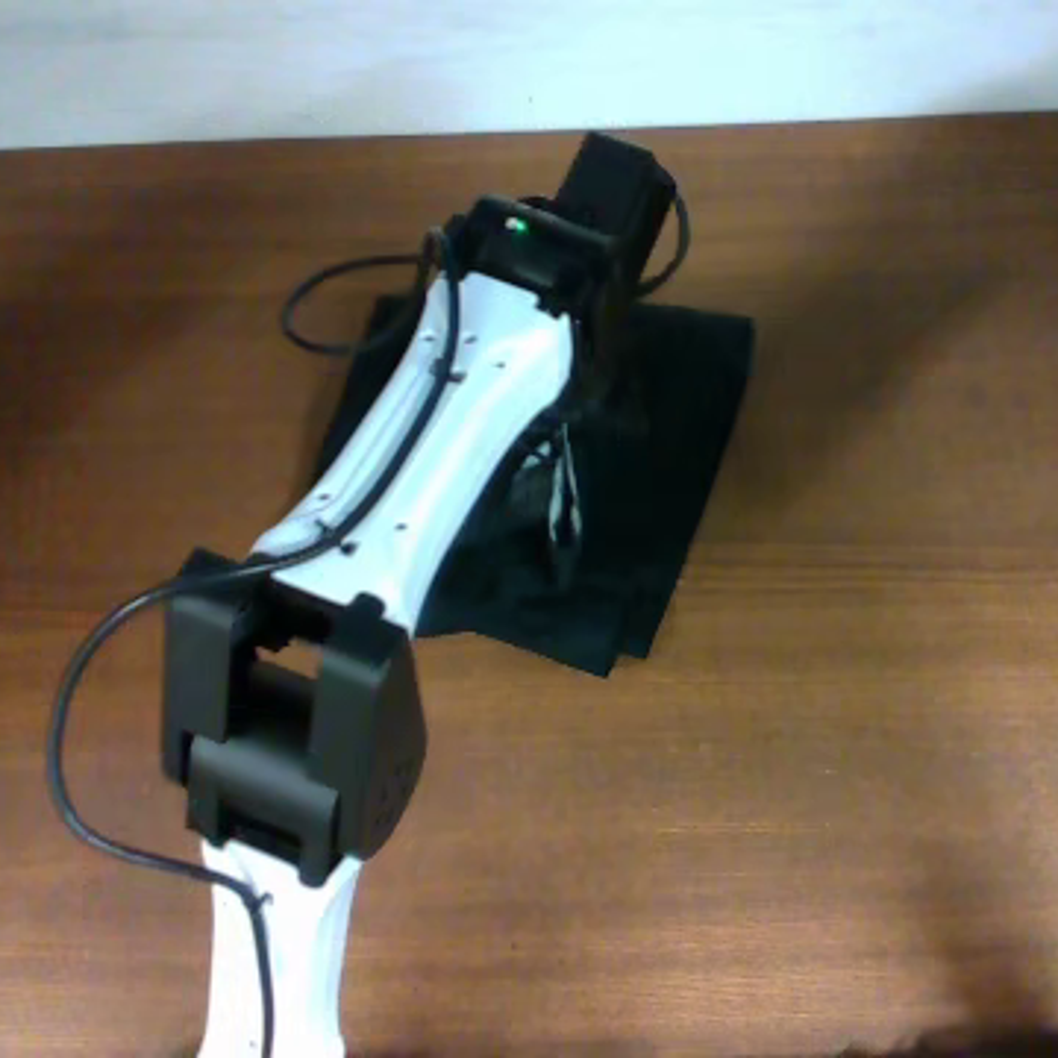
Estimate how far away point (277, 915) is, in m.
0.573
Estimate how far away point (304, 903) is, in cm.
56.4
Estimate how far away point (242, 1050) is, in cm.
63.1
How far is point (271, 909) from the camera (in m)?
0.572
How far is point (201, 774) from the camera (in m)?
0.539
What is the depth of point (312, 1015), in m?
0.638
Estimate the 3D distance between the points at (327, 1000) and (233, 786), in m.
0.175
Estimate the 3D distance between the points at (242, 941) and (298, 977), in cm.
3.0
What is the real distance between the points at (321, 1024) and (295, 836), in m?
0.168
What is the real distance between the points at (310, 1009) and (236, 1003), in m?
0.035
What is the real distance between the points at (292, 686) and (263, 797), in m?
0.047
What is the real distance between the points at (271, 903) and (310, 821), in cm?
6.4
